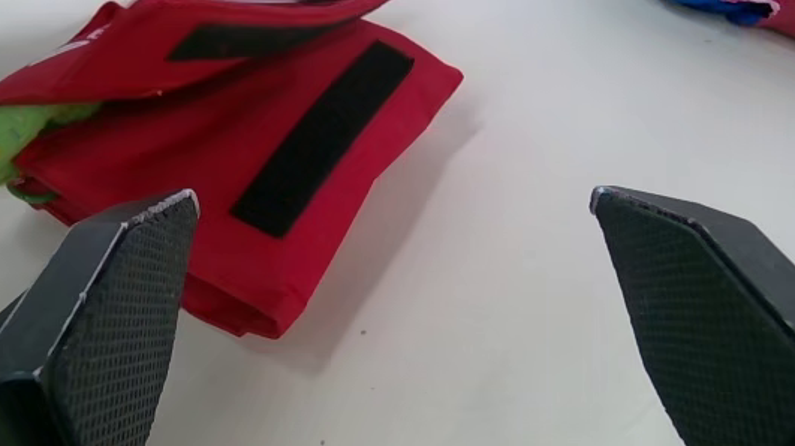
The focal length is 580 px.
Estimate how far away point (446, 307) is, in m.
0.242
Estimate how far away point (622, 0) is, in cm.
45.4
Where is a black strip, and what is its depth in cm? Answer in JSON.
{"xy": [282, 190], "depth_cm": 22.4}
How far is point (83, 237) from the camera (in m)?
0.075
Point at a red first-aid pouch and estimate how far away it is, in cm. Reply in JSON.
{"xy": [276, 115], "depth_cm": 24.7}
